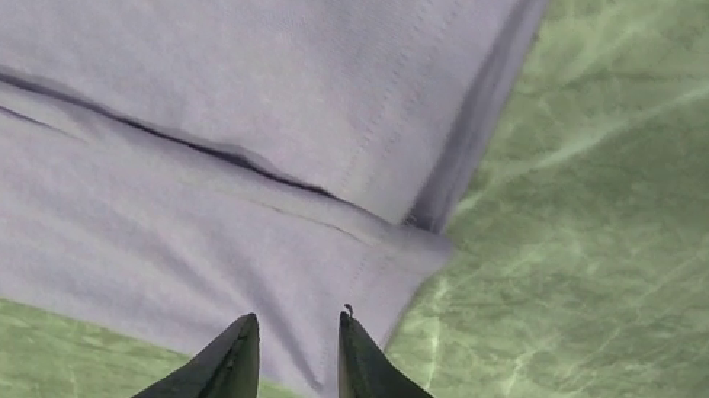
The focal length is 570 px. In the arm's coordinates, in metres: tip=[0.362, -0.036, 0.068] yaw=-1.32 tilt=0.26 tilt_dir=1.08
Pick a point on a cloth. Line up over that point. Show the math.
Cloth: pixel (339, 51)
Going straight down, the gripper lands at: (328, 225)
Error right in the picture: about 0.001 m
Error up in the picture: about 0.053 m
Picture right, in the arm's axes = (cos(yaw), sin(yaw)) = (cos(-1.32), sin(-1.32)) = (0.248, -0.969)
Picture up, in the arm's axes = (-sin(yaw), cos(yaw)) = (0.969, 0.248)
Move = error right * picture right + error up * picture up = 0.001 * (0.248, -0.969) + 0.053 * (0.969, 0.248) = (0.052, 0.012) m
New position = tip + move = (0.362, -0.036) + (0.052, 0.012) = (0.414, -0.024) m
Distance to move = sqrt(0.052^2 + 0.012^2) = 0.053 m
Lined up already (within 0.02 m)? 0.053 >= 0.02, so no
